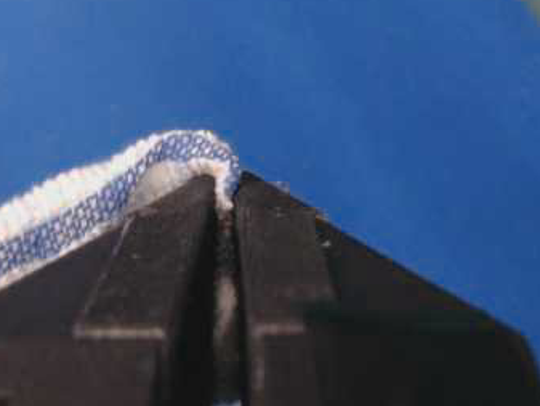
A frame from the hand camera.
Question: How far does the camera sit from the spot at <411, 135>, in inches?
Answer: Somewhere near 14.3 inches.

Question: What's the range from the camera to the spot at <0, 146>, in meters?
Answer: 0.349 meters, roughly.

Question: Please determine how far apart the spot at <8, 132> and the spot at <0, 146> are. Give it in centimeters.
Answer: I'd say 0.6 centimeters.

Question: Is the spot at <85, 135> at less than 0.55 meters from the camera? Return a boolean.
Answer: true

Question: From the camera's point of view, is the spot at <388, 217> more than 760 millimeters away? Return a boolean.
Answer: false

